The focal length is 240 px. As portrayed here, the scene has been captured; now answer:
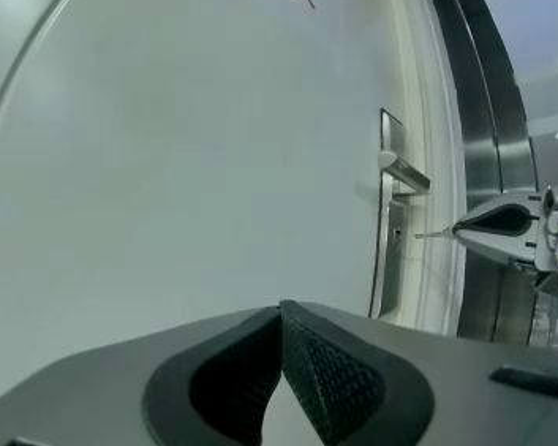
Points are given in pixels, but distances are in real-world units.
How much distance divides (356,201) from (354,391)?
26.3cm

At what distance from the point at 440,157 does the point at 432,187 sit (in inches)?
2.74

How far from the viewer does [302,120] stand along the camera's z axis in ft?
0.827

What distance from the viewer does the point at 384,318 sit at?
1.126ft

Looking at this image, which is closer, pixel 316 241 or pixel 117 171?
pixel 117 171

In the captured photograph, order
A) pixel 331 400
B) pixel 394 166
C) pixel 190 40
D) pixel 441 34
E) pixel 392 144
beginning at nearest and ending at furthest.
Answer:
pixel 331 400, pixel 190 40, pixel 394 166, pixel 392 144, pixel 441 34

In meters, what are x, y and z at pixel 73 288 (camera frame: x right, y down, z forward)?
(-0.144, 0.050, 0.137)

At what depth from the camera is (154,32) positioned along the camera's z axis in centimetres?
15.5

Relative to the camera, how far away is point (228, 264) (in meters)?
0.206

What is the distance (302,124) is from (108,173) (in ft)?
0.654

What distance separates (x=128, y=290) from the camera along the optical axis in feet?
0.524

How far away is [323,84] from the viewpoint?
0.272 m

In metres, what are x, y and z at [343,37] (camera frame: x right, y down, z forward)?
(0.104, -0.290, 0.300)

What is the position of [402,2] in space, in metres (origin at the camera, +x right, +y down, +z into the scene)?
(0.317, -0.547, 0.407)

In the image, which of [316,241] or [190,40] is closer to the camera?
[190,40]

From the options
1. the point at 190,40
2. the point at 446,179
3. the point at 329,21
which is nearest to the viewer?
the point at 190,40

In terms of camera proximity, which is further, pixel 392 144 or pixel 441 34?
pixel 441 34

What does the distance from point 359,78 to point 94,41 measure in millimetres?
346

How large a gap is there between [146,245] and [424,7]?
827mm

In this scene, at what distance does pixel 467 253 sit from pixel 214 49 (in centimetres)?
69.5

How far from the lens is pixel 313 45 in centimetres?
26.3

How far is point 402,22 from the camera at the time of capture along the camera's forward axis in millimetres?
408

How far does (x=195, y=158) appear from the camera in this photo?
186 mm
